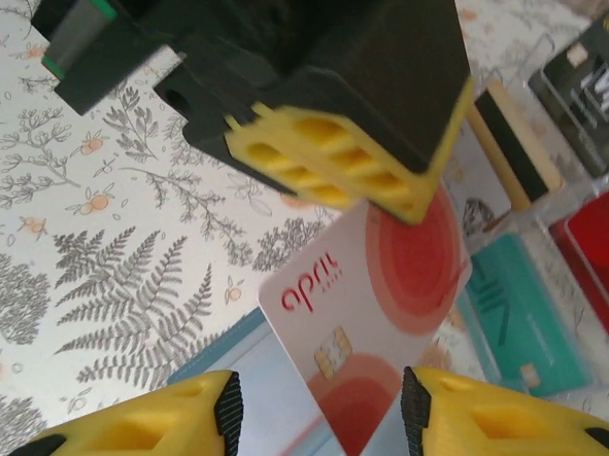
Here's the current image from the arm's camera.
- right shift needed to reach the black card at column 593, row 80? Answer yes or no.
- Yes.
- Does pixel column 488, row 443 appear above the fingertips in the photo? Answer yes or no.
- No.
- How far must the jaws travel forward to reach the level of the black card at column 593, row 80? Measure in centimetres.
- ~17.7 cm.
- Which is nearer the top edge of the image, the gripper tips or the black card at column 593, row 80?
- The black card at column 593, row 80.
